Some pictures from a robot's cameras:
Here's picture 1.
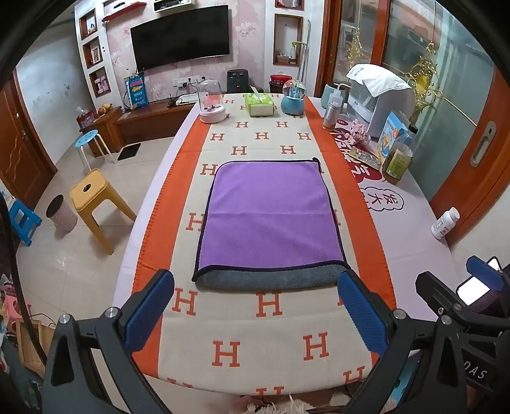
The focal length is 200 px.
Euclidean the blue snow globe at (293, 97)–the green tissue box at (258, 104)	6.0 inches
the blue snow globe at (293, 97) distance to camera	26.9 inches
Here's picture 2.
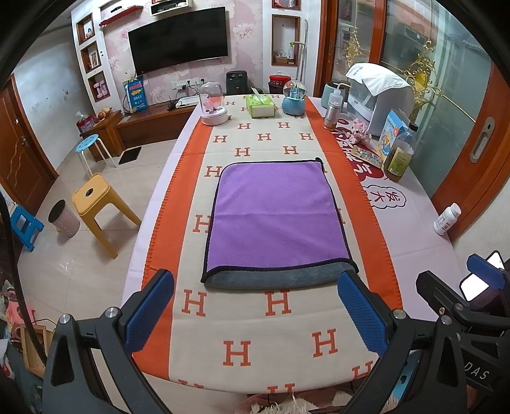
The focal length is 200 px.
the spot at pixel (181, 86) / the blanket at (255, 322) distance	95.2 inches
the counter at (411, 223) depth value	16.2 inches
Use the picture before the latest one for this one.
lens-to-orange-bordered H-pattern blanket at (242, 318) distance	11.8 inches
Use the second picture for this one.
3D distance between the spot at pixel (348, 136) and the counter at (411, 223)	15.9 inches
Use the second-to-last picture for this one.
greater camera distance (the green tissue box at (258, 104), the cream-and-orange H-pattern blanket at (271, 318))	the green tissue box
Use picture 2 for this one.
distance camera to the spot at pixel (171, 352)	10.2 inches
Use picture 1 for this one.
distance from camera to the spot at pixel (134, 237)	15.3 inches
